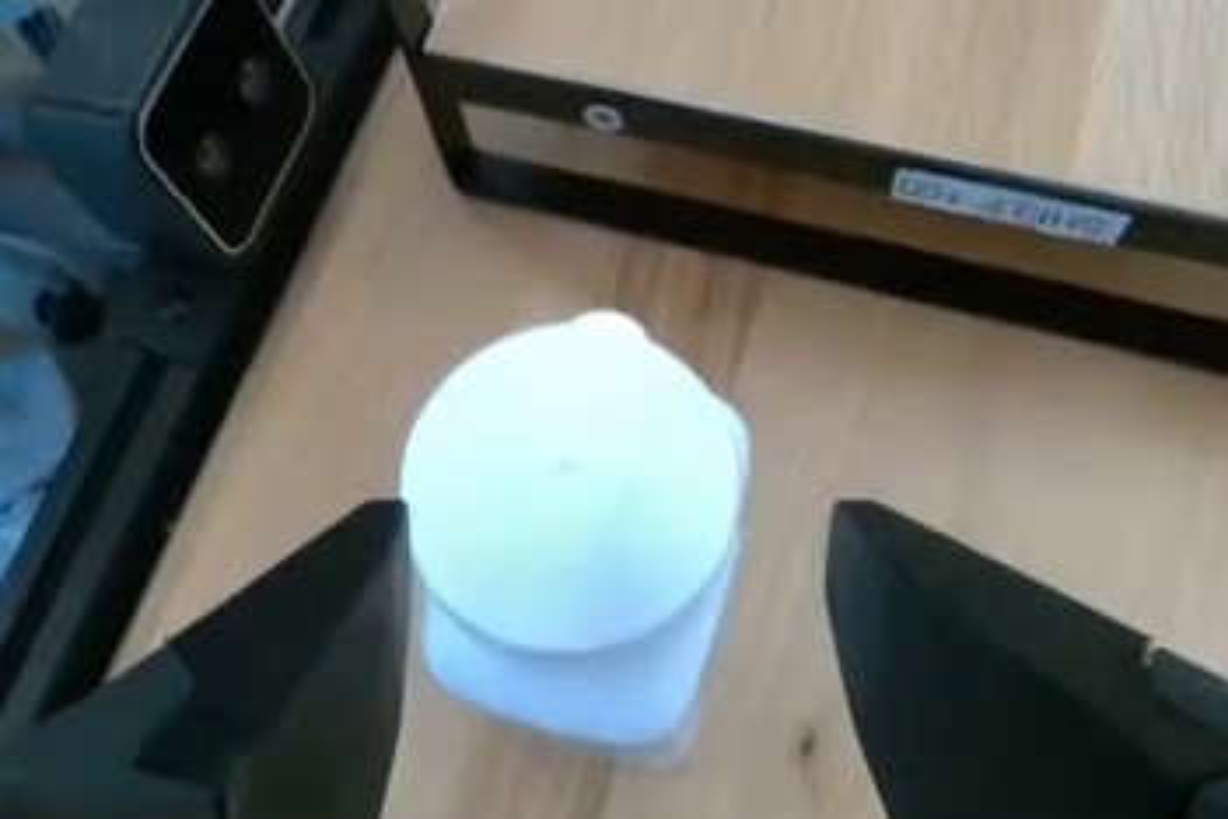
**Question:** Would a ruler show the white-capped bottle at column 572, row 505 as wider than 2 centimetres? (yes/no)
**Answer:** yes

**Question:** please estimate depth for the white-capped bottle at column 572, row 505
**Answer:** 0.125 metres

